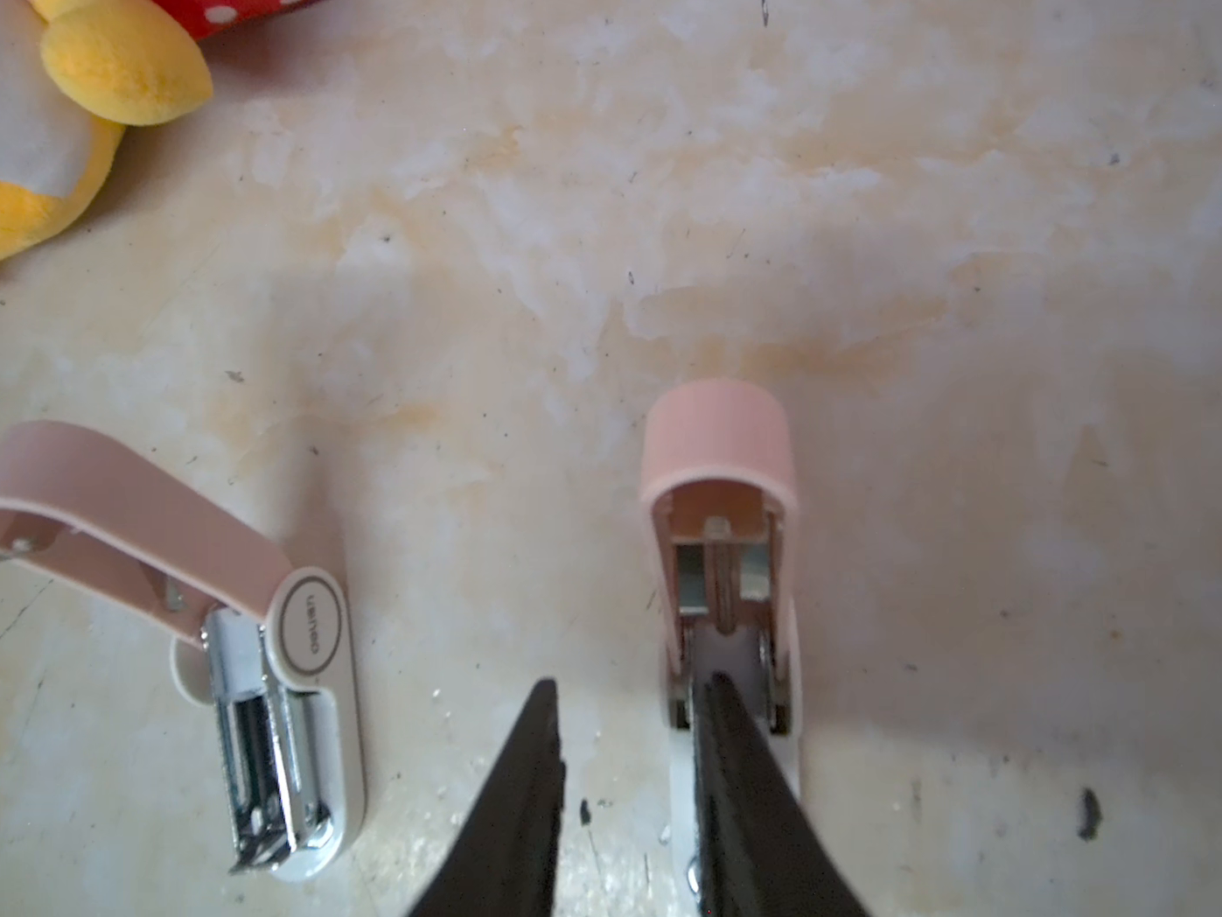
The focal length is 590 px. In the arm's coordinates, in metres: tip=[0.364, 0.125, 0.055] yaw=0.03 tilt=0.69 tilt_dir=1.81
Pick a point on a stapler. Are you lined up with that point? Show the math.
Stapler: at (719, 563)
Where the gripper would land, going straight down: (651, 655)
Error right in the image ≈ 0.017 m
Error up in the image ≈ 0.023 m
Image right, in the arm's axes = (cos(yaw), sin(yaw)) = (cos(0.03), sin(0.03)) = (1.000, 0.030)
Image up, in the arm's axes = (-sin(yaw), cos(yaw)) = (-0.030, 1.000)
Move = error right × image right + error up × image up = 0.017 × (1.000, 0.030) + 0.023 × (-0.030, 1.000) = (0.016, 0.024) m
Goal = tip + move = (0.364, 0.125) + (0.016, 0.024) = (0.380, 0.149) m
Length of the move = √(0.016² + 0.024²) = 0.029 m
Lined up (within 0.02 m)? 0.029 ≥ 0.02, so no
